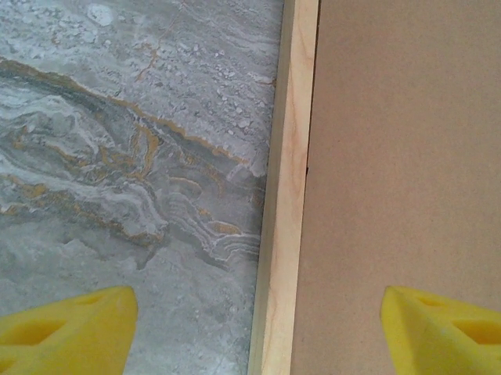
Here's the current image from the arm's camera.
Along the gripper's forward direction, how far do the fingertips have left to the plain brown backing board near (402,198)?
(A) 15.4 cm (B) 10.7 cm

B

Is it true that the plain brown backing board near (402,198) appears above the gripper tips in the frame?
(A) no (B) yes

B

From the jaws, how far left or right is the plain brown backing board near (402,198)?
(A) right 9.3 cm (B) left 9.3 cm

A

